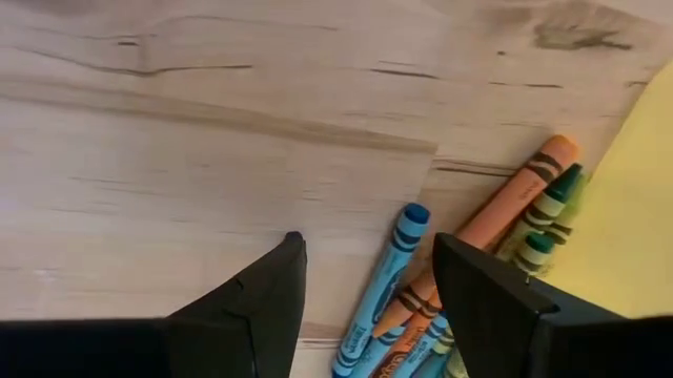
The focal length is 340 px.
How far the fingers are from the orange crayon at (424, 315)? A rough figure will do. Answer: ~0.04m
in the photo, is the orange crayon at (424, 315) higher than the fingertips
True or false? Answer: false
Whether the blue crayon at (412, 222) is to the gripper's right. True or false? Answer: true
